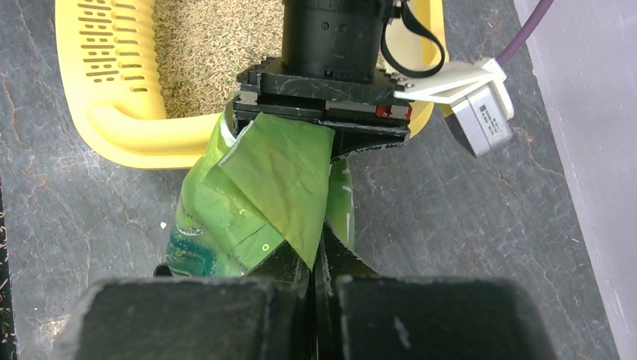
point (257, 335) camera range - 32 mm
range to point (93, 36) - 287 mm
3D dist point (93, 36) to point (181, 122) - 119 mm
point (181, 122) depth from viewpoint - 273 mm
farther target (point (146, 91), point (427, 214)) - Point (427, 214)
